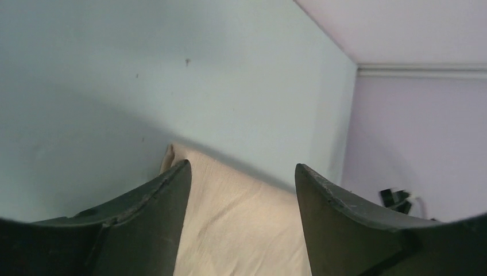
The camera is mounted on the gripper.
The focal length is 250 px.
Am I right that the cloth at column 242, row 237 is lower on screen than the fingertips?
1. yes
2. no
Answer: 1
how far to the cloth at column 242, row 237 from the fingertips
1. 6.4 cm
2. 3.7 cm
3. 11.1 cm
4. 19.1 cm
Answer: 3
